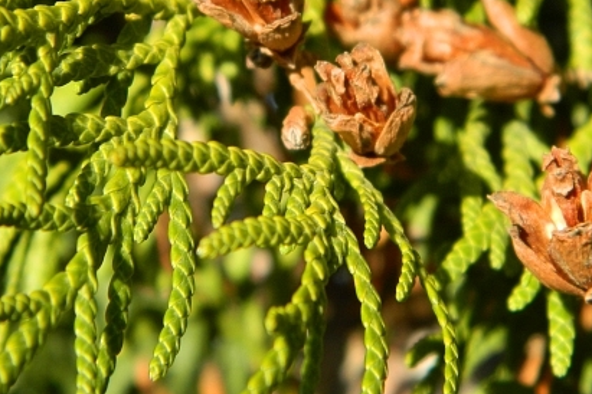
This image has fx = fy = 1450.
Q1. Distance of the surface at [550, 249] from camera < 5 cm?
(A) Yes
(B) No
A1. (B) No

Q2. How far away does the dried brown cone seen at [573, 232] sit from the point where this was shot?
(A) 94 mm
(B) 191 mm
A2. (A) 94 mm

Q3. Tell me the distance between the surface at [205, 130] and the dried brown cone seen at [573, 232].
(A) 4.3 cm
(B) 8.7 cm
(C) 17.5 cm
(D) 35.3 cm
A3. (A) 4.3 cm

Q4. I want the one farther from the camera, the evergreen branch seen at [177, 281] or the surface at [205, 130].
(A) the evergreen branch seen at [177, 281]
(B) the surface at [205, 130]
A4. (B) the surface at [205, 130]

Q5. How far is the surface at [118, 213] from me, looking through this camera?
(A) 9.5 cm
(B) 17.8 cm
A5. (A) 9.5 cm

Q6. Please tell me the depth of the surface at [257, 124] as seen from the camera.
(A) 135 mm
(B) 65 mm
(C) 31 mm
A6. (A) 135 mm

